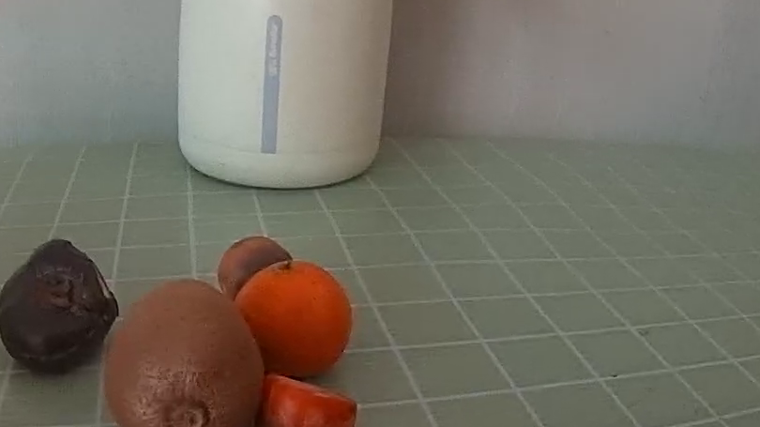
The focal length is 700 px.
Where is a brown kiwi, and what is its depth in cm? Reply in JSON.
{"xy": [185, 371], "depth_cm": 18.1}
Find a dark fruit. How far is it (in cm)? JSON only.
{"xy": [54, 311], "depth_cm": 23.0}
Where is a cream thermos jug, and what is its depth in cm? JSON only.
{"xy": [283, 39], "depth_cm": 35.4}
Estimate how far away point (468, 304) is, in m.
0.30
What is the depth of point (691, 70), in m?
0.57
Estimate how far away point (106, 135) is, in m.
0.48
